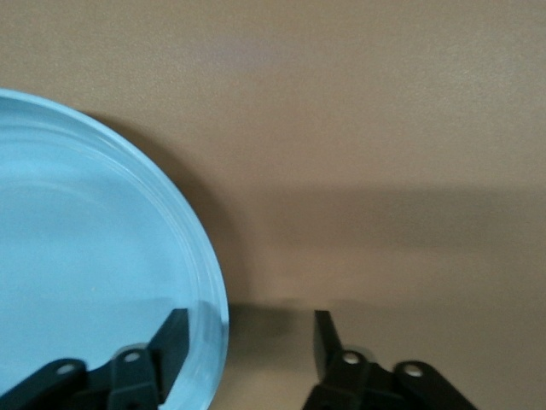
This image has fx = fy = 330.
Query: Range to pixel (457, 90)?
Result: 15 cm
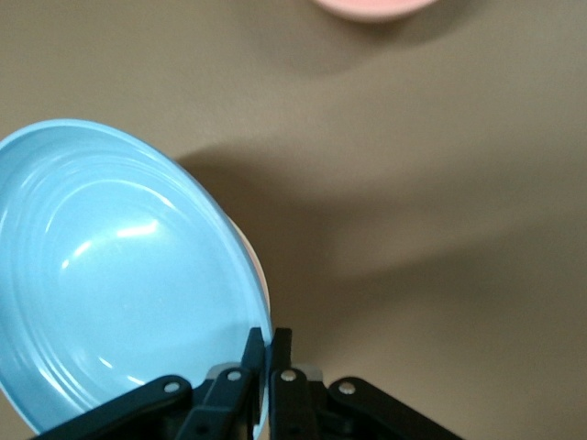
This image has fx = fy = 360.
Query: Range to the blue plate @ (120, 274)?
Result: 16 cm
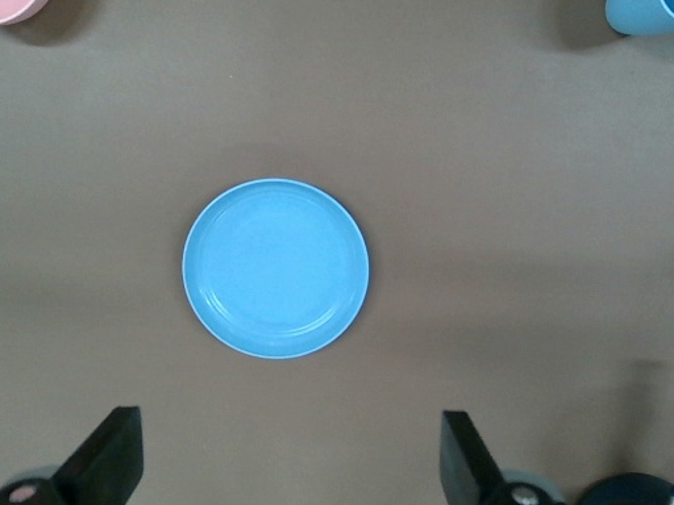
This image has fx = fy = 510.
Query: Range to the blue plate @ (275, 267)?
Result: 56 cm
